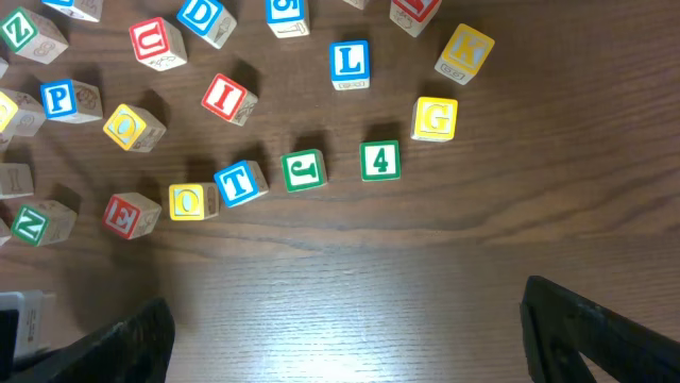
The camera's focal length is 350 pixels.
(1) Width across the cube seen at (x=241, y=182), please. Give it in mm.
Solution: Width-wise, the cube seen at (x=241, y=182) comes in at 37 mm.
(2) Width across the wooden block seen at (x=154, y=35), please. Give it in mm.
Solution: Width-wise, the wooden block seen at (x=154, y=35) comes in at 39 mm.
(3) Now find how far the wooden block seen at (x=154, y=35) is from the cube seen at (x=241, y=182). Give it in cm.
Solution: The wooden block seen at (x=154, y=35) lies at a distance from the cube seen at (x=241, y=182) of about 14.2 cm.
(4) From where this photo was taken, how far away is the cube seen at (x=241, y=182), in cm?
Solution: The cube seen at (x=241, y=182) has a depth from the camera of 28.1 cm.
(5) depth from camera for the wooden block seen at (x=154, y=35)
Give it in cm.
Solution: The distance between the lens and the wooden block seen at (x=154, y=35) is 28.2 cm.
